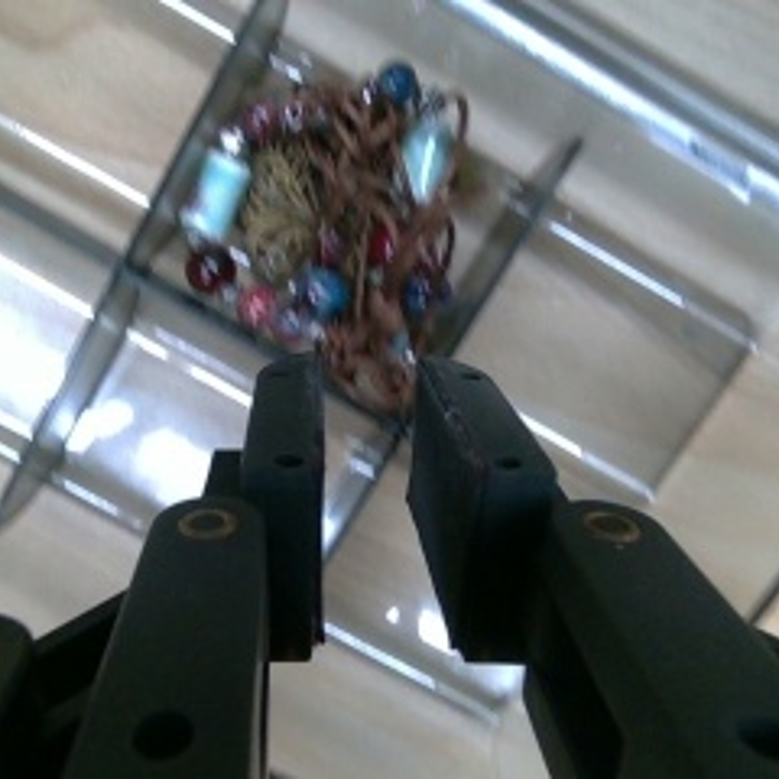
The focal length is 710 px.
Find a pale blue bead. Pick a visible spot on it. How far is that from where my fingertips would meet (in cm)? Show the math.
Where the fingertips would meet: pixel (366, 430), depth ≈ 11.2 cm
Pale blue bead: pixel (222, 183), depth ≈ 14.3 cm
Forward = object depth - fingertip depth = 14.3 - 11.2 = 3.1 cm
Right of the fingertips ≈ -2.7 cm
Down from the fingertips ≈ -4.8 cm
Total distance = sqrt(forward^2 + right^2 + down^2) = sqrt(3.1^2 + (-2.7)^2 + (-4.8)^2) = 6.3 cm
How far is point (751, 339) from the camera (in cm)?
14.7
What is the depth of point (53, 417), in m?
0.158
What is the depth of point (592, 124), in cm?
14.0
